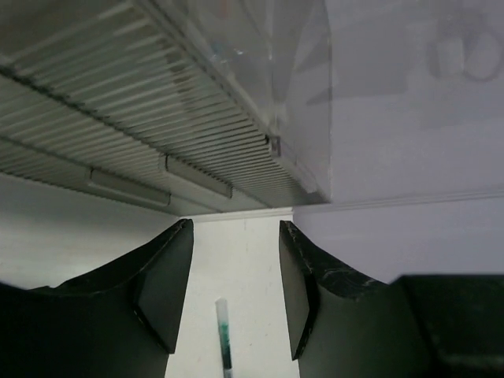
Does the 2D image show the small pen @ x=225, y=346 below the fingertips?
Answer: Yes.
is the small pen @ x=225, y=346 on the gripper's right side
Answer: No.
